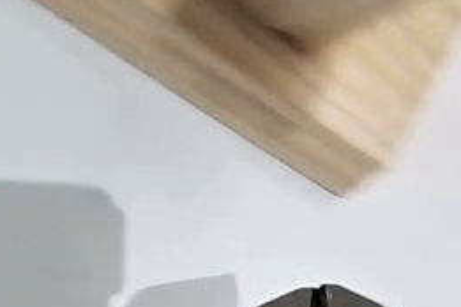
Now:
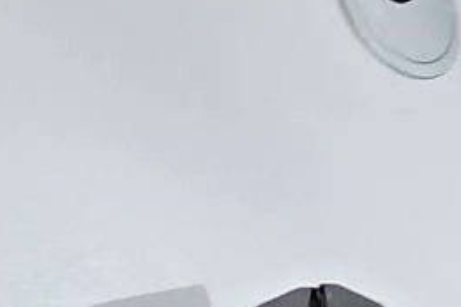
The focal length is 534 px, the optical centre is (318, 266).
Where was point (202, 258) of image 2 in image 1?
[425, 302]
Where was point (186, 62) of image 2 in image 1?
[454, 154]
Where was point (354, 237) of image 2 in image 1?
out of view
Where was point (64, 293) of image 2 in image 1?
hidden
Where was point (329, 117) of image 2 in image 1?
out of view
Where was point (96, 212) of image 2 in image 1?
[365, 246]
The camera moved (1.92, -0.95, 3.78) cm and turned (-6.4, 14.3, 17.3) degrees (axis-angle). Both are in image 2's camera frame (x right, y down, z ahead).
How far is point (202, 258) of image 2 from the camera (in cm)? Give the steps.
In image 1: (425, 302)
Lens distortion: small
With the camera's turn undone = (425, 302) rotated by (6.4, -14.3, -17.3) degrees = (289, 230)
Parallax in x = 289 - 202 = 87 px
Pixels from centre = 289 - 318 = -29 px
Depth = (focal length * move right - pixels from centre * move ahead) / parallax = (534 * 1.92 - (-29) * 3.78) / 87 = (1025.28 - (-109.62)) / 87 = 1134.9 / 87 = 13.0 cm
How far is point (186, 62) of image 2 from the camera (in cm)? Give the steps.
In image 1: (454, 154)
Lens distortion: small
With the camera's turn undone = (454, 154) rotated by (6.4, -14.3, -17.3) degrees = (273, 78)
Parallax in x = 273 - 186 = 87 px
Pixels from centre = 273 - 318 = -45 px
Depth = (focal length * move right - pixels from centre * move ahead) / parallax = (534 * 1.92 - (-45) * 3.78) / 87 = (1025.28 - (-170.1)) / 87 = 1195.38 / 87 = 13.7 cm
